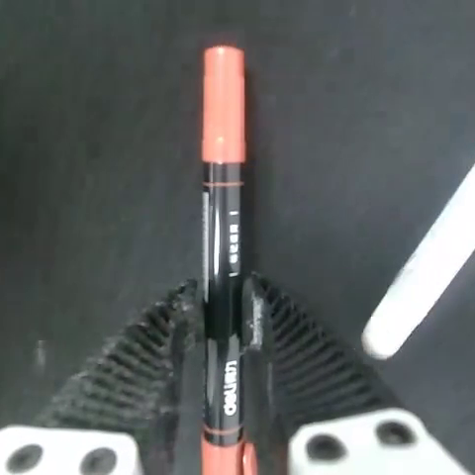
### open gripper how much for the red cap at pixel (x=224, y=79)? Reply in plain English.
Side to side, the width of the red cap at pixel (x=224, y=79) is about 11 mm.

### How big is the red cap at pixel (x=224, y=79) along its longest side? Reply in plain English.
Along its longest axis, the red cap at pixel (x=224, y=79) measures 29 mm.

